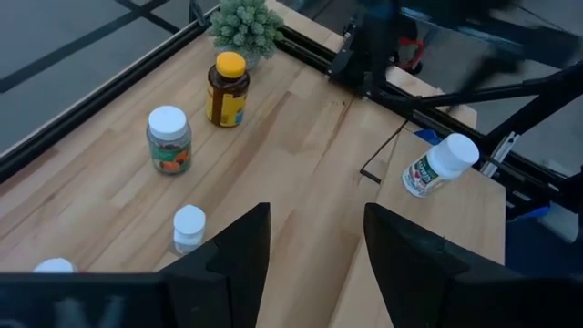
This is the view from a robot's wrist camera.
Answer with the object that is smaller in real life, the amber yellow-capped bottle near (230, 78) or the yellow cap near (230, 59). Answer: yellow cap
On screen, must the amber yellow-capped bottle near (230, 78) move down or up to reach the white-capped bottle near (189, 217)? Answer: down
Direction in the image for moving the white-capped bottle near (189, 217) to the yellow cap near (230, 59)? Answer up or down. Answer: up
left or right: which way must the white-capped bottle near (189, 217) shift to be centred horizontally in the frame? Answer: right
